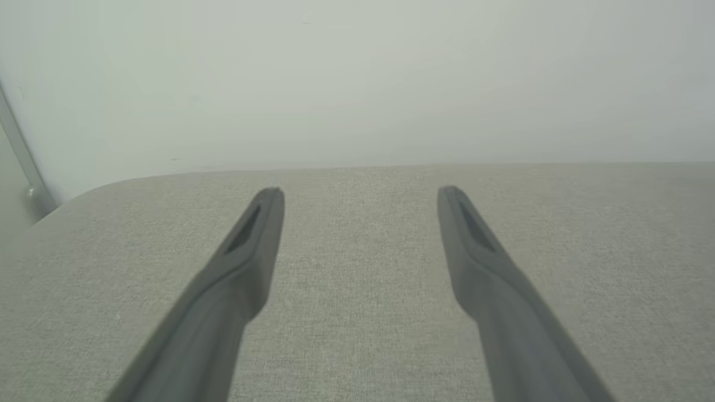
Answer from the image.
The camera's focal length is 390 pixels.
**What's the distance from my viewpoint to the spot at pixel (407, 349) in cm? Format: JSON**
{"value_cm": 26.0}

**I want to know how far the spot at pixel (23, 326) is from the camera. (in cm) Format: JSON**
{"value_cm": 29.8}

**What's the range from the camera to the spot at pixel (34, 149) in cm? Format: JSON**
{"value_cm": 77.7}

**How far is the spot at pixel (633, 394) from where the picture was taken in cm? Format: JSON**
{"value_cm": 22.0}

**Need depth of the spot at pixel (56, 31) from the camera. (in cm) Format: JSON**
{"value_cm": 64.7}

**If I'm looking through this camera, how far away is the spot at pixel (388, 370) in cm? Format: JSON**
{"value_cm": 24.9}

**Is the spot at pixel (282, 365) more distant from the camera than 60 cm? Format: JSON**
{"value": false}

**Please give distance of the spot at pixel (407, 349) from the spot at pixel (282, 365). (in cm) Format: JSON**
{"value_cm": 8.0}

